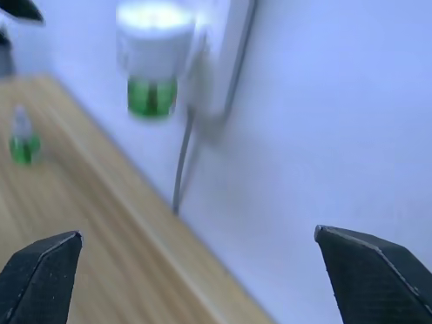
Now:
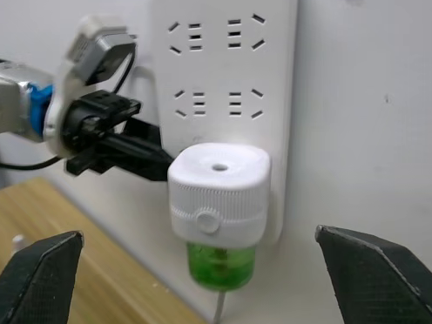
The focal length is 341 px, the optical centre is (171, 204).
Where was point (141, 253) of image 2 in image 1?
[129, 150]
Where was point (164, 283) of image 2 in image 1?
[145, 179]
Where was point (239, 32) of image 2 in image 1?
out of view
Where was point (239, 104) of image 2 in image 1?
out of view
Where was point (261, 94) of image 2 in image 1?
out of view
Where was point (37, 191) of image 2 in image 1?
[43, 86]
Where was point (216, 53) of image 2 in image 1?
out of view
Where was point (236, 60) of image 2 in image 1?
out of view
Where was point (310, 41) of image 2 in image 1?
out of view
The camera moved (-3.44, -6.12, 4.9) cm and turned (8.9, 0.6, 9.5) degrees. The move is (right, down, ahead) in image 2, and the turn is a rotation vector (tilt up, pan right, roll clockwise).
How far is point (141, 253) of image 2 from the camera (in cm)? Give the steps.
Same point in image 1: (129, 150)
Lens distortion: small
Corrected for the turn = (129, 150) rotated by (-8.9, -0.6, -9.5) degrees = (122, 211)
Parallax in y = 211 − 253 = -42 px
Pixels from centre = 211 − 204 = 7 px
Depth = (focal length × move down − pixels from centre × move ahead) / parallax = (341 × (-6.12) − 7 × 4.9) / (-42) = (-2086.92 − 34.3) / (-42) = -2121.22 / (-42) = 50.5 cm
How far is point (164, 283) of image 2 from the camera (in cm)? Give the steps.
Same point in image 1: (145, 179)
Lens distortion: small
Corrected for the turn = (145, 179) rotated by (-8.9, -0.6, -9.5) degrees = (142, 237)
Parallax in y = 237 − 283 = -46 px
Pixels from centre = 237 − 204 = 33 px
Depth = (focal length × move down − pixels from centre × move ahead) / parallax = (341 × (-6.12) − 33 × 4.9) / (-46) = (-2086.92 − 161.7) / (-46) = -2248.62 / (-46) = 48.9 cm
